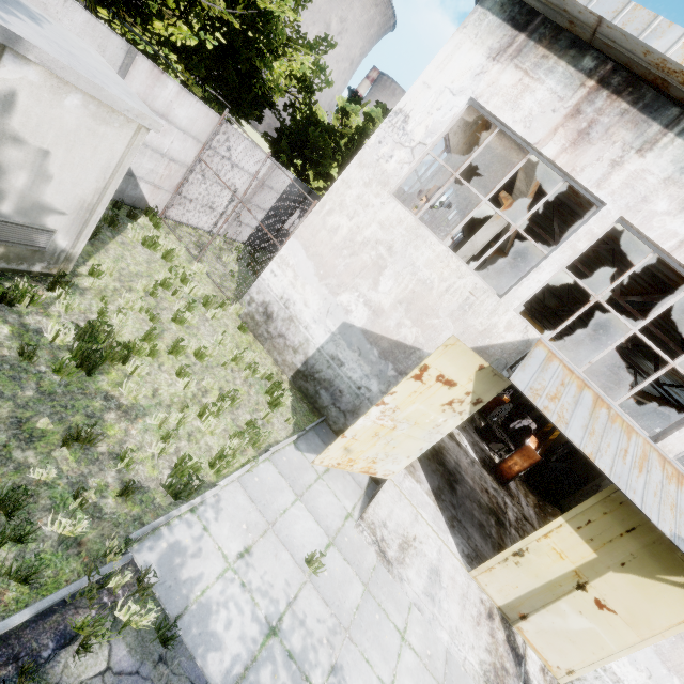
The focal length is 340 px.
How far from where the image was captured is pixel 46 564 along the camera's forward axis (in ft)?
11.7

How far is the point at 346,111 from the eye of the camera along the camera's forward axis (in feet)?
53.9

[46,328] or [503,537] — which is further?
[503,537]

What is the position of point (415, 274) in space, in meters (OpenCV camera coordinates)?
(1.78, -1.65, 8.30)

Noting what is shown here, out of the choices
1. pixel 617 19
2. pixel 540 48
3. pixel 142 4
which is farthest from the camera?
pixel 142 4

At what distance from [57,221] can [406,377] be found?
21.2ft

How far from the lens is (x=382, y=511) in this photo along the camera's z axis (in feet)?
26.2

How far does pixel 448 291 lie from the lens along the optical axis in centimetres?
804

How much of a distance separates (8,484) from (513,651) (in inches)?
387

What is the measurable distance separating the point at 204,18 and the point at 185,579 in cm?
1206

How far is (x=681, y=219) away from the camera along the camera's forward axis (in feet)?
21.1

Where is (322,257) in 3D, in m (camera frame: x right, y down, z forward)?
(-0.53, -2.28, 9.17)

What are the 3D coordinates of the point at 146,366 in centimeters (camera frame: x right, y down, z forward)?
(-344, 42, 604)

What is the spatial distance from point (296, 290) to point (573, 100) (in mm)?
7349

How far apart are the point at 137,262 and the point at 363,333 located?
6025 mm

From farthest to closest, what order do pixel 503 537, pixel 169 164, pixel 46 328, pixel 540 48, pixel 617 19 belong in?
pixel 503 537 → pixel 169 164 → pixel 540 48 → pixel 617 19 → pixel 46 328

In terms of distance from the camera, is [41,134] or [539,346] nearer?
[41,134]

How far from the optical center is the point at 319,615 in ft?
17.3

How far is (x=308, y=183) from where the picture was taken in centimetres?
1622

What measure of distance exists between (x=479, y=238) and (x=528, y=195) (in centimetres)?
190

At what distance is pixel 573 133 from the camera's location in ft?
22.9

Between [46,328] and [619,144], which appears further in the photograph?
[619,144]

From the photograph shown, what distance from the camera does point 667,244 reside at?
6535 millimetres
